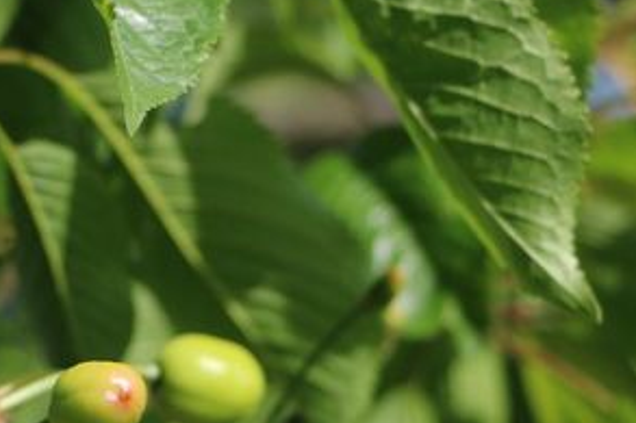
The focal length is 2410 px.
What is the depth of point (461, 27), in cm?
28.5
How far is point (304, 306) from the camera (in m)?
0.330
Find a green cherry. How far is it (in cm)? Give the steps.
Position in the image: (209, 380)
Endpoints: (159, 367), (261, 393)
Size in pixels = √((261 − 159)² + (393 − 367)²) = 105 px
Physical size ≈ 1.3 cm
Distance from the camera = focal length × physical size ÷ size in pixels = 2410 × 1.3 ÷ 105 = 29.8 cm
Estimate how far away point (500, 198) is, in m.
0.285
